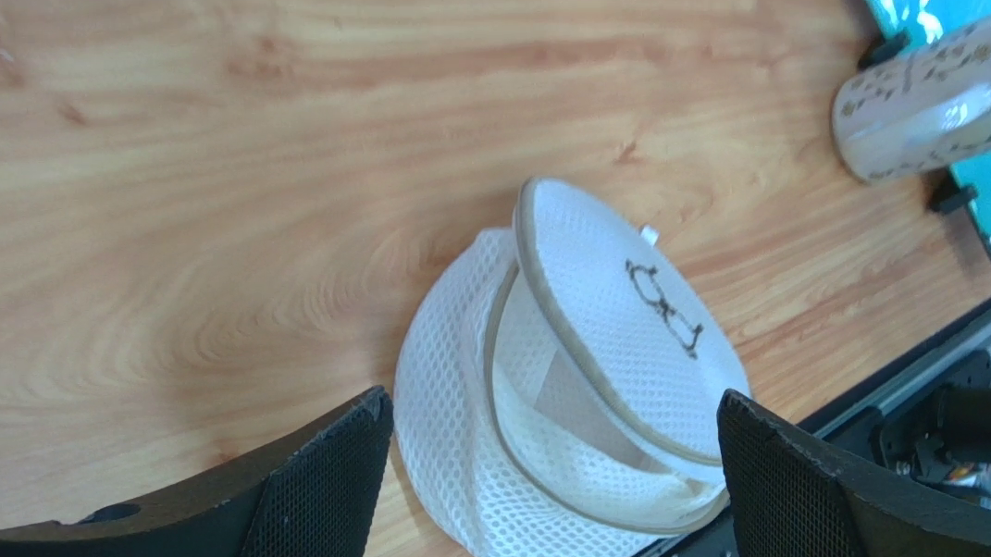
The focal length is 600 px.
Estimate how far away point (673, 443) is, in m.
0.23
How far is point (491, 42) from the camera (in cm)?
31.4
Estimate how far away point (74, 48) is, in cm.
22.0
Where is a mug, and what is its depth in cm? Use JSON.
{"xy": [957, 100], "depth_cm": 37.8}
